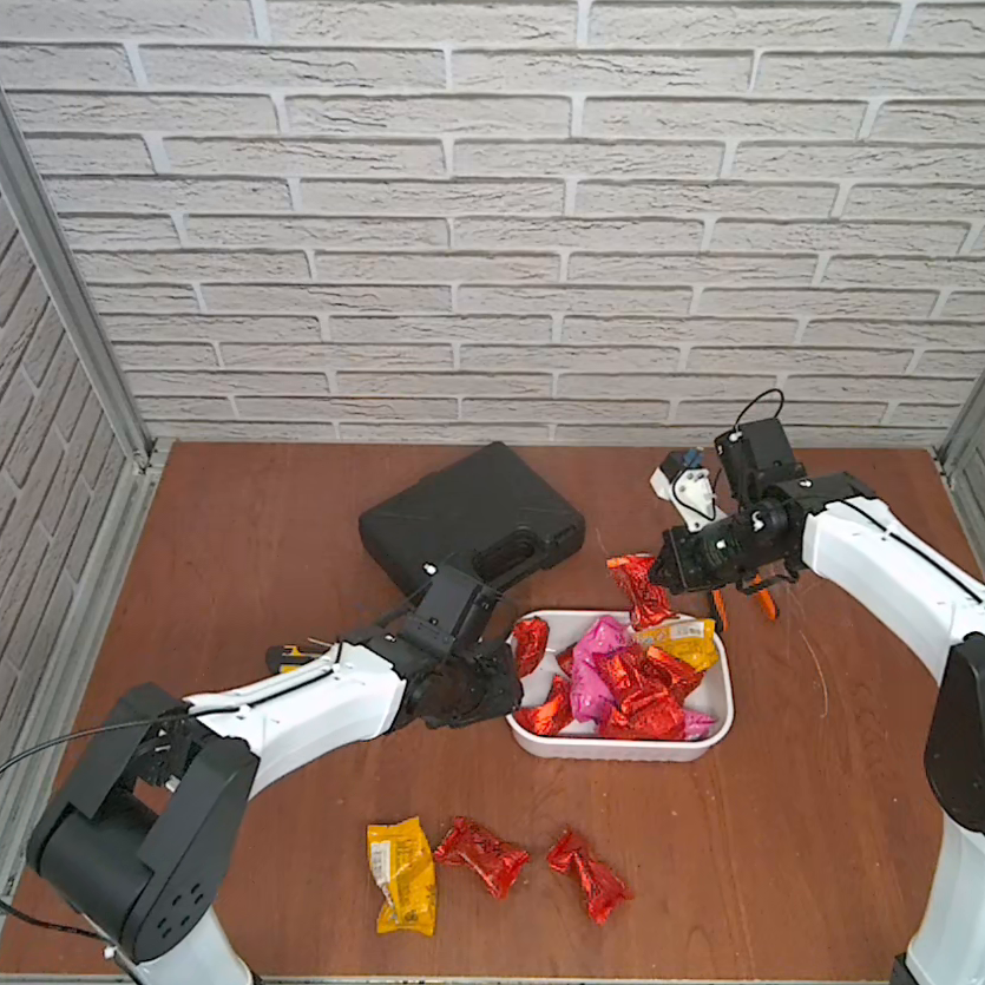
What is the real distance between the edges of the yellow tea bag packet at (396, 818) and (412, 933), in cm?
10.5
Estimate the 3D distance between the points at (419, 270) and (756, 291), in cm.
42.3
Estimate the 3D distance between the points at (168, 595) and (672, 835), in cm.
67.1
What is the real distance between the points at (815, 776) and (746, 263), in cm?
60.8
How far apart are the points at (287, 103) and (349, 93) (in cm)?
6.8
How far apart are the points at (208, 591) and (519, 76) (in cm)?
69.6
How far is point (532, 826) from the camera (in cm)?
89.0
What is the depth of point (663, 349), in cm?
114.4
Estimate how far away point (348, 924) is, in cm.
83.0
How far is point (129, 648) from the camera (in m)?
1.028
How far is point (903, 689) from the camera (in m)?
0.997
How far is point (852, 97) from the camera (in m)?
0.890
